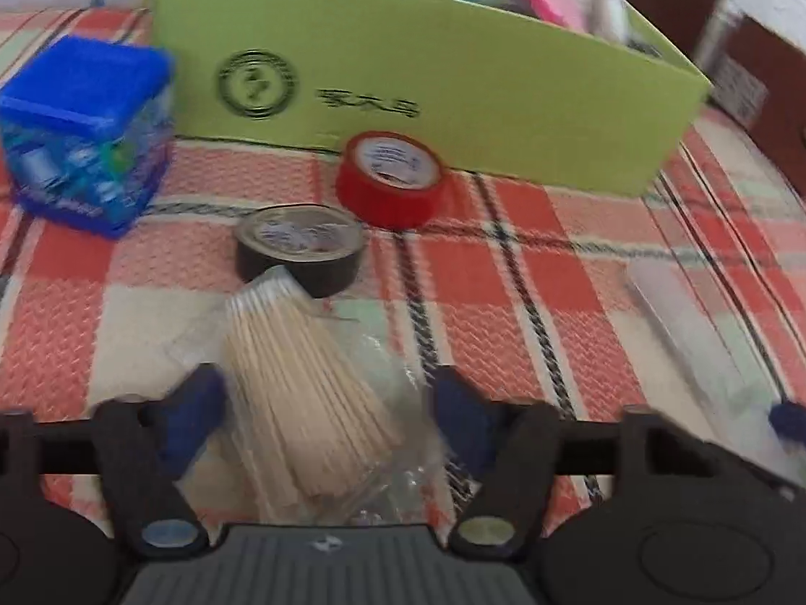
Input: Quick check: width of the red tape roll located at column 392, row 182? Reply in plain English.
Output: About 4.4 centimeters.
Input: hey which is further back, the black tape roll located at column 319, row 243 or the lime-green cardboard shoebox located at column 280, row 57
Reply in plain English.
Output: The more distant is the lime-green cardboard shoebox.
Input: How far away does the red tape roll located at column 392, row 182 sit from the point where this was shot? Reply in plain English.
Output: 21.7 centimeters, roughly.
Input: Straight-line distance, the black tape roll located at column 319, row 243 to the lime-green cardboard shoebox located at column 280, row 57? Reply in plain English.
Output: Close to 8.5 centimeters.
